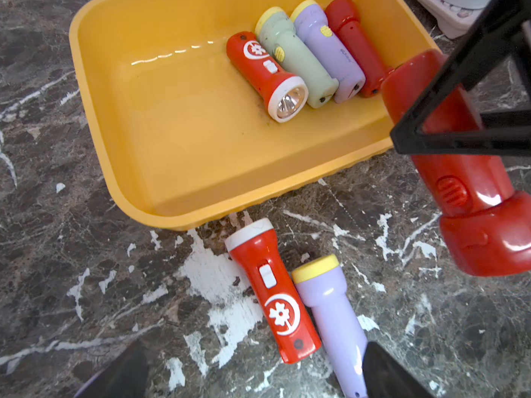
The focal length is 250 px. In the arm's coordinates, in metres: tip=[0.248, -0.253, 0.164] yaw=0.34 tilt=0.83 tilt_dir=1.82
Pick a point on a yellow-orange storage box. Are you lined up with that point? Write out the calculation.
Yellow-orange storage box: pixel (174, 122)
Spot straight below the gripper: (239, 327)
Offset right in the picture ≈ -0.081 m
Offset up in the picture ≈ 0.207 m
Picture right, in the arm's axes = (cos(yaw), sin(yaw)) = (cos(0.34), sin(0.34)) = (0.943, 0.333)
Picture up, in the arm's axes = (-sin(yaw), cos(yaw)) = (-0.333, 0.943)
Move = offset right × picture right + offset up × picture up = -0.081 × (0.943, 0.333) + 0.207 × (-0.333, 0.943) = (-0.145, 0.168) m
New position = tip + move = (0.248, -0.253) + (-0.145, 0.168) = (0.103, -0.085) m
Distance to move = √((-0.145)² + 0.168²) = 0.222 m
Lined up (within 0.02 m)? 0.222 ≥ 0.02, so no
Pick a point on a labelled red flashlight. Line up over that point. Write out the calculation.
Labelled red flashlight: pixel (272, 291)
Spot straight below the gripper: (239, 327)
Offset right in the picture ≈ 0.026 m
Offset up in the picture ≈ 0.029 m
Picture right, in the arm's axes = (cos(yaw), sin(yaw)) = (cos(0.34), sin(0.34)) = (0.943, 0.333)
Picture up, in the arm's axes = (-sin(yaw), cos(yaw)) = (-0.333, 0.943)
Move = offset right × picture right + offset up × picture up = 0.026 × (0.943, 0.333) + 0.029 × (-0.333, 0.943) = (0.015, 0.036) m
New position = tip + move = (0.248, -0.253) + (0.015, 0.036) = (0.263, -0.217) m
Distance to move = √(0.015² + 0.036²) = 0.039 m
Lined up before the move (within 0.02 m)? 0.039 ≥ 0.02, so no
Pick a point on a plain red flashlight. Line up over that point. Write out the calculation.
Plain red flashlight: pixel (468, 189)
Spot straight below the gripper: (239, 327)
Offset right in the picture ≈ 0.114 m
Offset up in the picture ≈ 0.071 m
Picture right, in the arm's axes = (cos(yaw), sin(yaw)) = (cos(0.34), sin(0.34)) = (0.943, 0.333)
Picture up, in the arm's axes = (-sin(yaw), cos(yaw)) = (-0.333, 0.943)
Move = offset right × picture right + offset up × picture up = 0.114 × (0.943, 0.333) + 0.071 × (-0.333, 0.943) = (0.084, 0.105) m
New position = tip + move = (0.248, -0.253) + (0.084, 0.105) = (0.332, -0.148) m
Distance to move = √(0.084² + 0.105²) = 0.134 m
Lined up before the move (within 0.02 m)? 0.134 ≥ 0.02, so no
